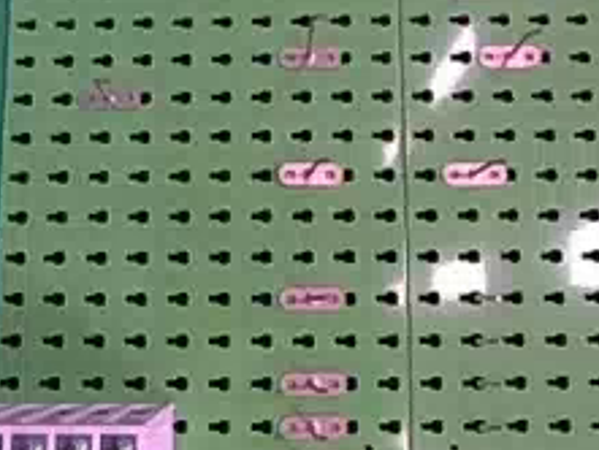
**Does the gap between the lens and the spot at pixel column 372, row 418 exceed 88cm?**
no

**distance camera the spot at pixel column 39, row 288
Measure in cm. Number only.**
68.8

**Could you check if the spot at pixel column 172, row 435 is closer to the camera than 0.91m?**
yes

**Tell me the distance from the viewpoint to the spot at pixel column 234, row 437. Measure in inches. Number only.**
26.5

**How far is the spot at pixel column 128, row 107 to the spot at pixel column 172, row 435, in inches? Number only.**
15.8

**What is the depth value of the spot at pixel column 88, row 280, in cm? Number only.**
69.2

